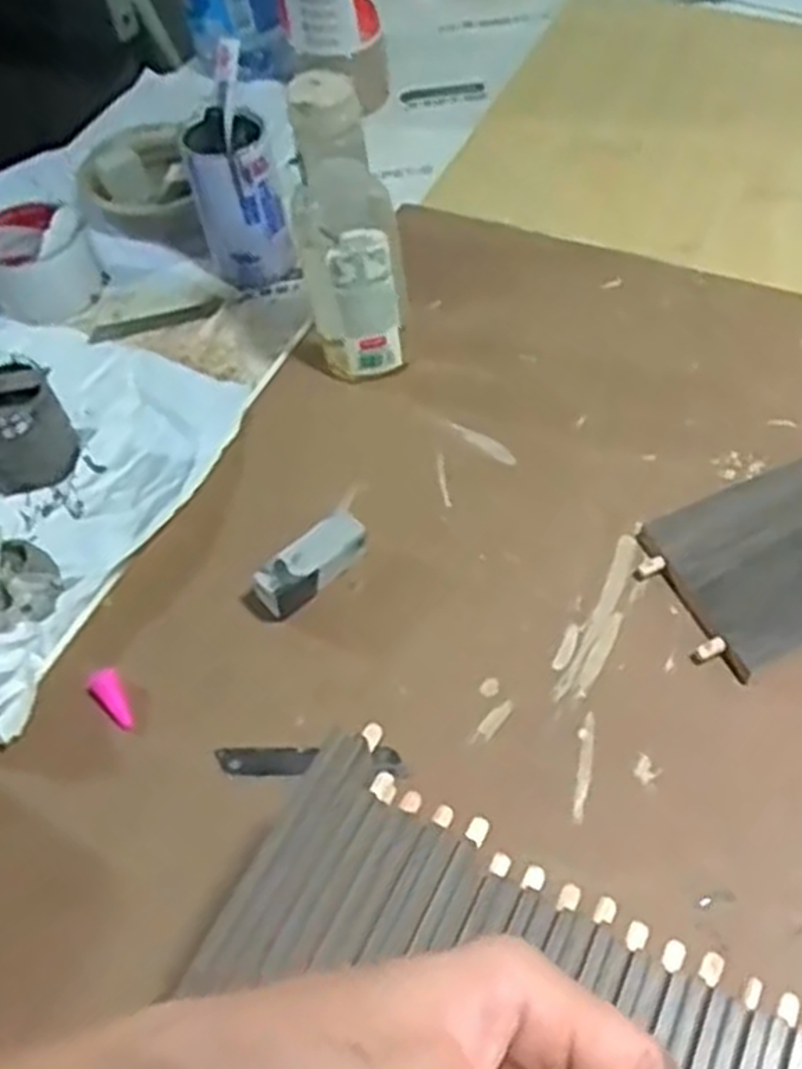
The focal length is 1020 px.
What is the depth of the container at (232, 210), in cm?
77.5
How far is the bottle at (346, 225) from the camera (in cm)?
64.8
